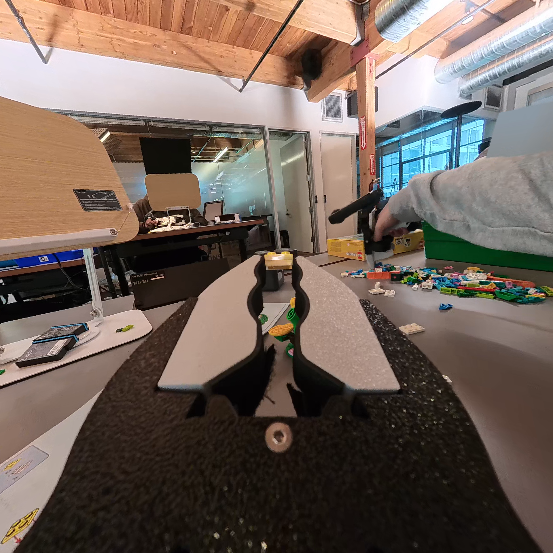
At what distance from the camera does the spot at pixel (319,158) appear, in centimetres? It's about 466.2 centimetres away.
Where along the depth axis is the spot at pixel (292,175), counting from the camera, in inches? I'd say 191.6 inches.
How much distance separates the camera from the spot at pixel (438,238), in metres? The depth is 0.607 metres.
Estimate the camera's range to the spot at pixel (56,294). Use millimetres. It's about 1684 millimetres away.
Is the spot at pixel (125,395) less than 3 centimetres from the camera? No
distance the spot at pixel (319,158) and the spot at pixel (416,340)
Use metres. Approximately 5.073 metres.
